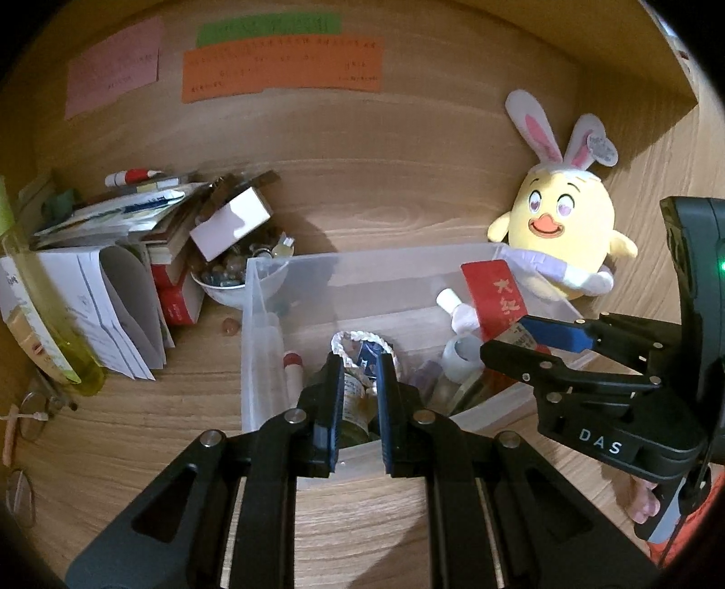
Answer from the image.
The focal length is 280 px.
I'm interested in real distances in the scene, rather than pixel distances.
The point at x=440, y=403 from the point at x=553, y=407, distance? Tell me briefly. Around 11.9cm.
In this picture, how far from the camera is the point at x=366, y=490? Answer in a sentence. The depth is 14.9cm.
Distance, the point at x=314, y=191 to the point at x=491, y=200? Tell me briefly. Approximately 24.6cm.
